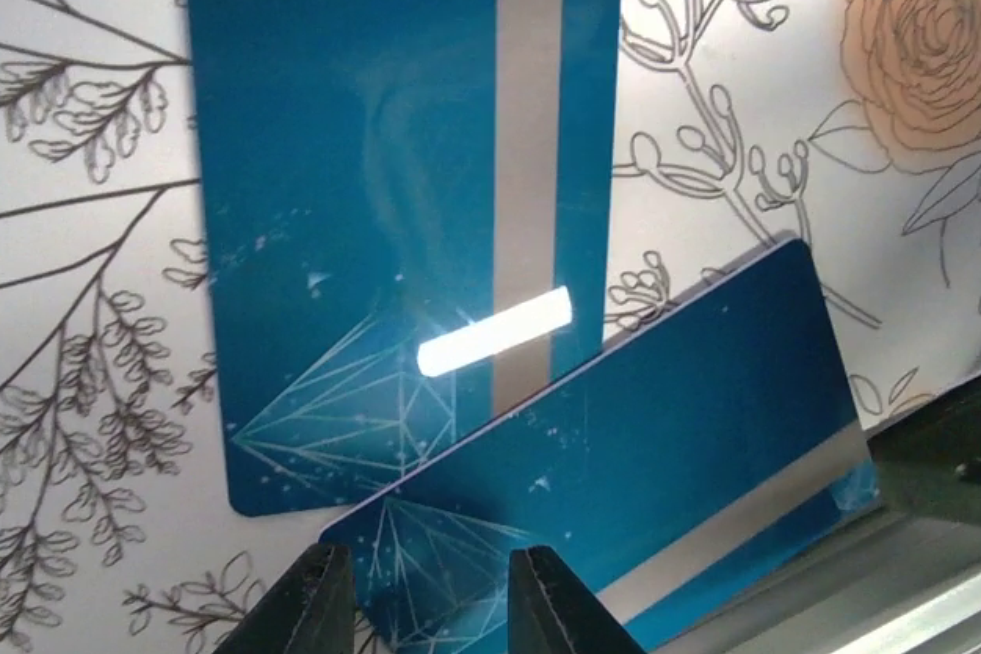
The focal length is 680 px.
**After rotating the frame by 180°, which direction from the aluminium rail at pixel (851, 620), left or right, would you look to find the blue card at pixel (630, 433)?**
right

**Going sideways from the left border of the picture to the aluminium rail at pixel (851, 620), would the path cross the blue card at pixel (630, 433)'s horizontal position?**
yes

**Suppose you tipped the photo onto its side so its top edge faced right. Which of the aluminium rail at pixel (851, 620) or the blue card at pixel (630, 433) would sit nearer the left edge?**
the aluminium rail

